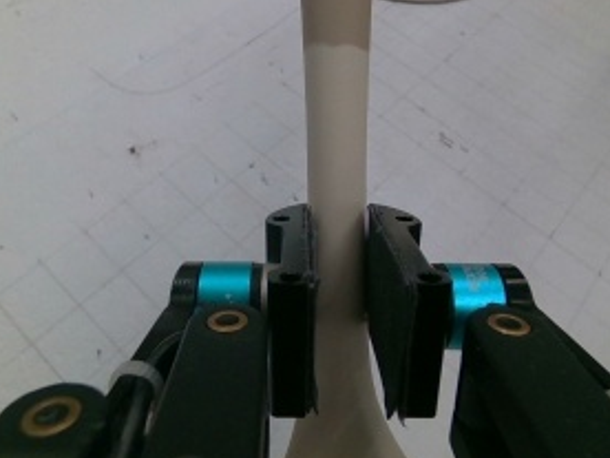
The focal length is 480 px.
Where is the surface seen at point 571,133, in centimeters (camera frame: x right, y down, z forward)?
(13.6, -4.9, 24.7)

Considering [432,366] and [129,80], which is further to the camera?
[129,80]

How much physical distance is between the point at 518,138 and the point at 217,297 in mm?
209

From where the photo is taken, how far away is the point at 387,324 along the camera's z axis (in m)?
0.09

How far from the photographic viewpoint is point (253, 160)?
0.21m

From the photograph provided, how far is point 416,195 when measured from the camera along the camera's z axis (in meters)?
0.22

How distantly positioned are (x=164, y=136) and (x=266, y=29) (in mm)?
89

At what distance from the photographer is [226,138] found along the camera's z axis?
21.9 centimetres

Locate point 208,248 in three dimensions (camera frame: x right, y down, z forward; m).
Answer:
(-0.039, 0.008, 0.191)

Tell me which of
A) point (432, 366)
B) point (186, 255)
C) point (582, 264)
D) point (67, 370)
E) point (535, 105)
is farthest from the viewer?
point (535, 105)

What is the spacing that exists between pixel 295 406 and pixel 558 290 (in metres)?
0.16

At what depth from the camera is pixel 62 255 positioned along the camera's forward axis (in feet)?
0.60

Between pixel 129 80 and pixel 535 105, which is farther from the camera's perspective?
pixel 535 105

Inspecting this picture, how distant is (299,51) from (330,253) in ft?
0.60

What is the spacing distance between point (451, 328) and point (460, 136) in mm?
180

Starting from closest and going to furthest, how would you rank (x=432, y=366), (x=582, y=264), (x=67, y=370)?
(x=432, y=366) < (x=67, y=370) < (x=582, y=264)

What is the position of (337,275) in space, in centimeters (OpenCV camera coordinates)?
(0.7, 1.0, 9.9)

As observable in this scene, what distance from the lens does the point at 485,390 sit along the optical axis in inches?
2.55

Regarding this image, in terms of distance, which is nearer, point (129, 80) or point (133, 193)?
point (133, 193)

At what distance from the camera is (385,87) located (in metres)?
0.25

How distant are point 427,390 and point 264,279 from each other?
0.03m

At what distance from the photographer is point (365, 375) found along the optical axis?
10.0 cm

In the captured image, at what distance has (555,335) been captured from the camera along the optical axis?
6.8cm
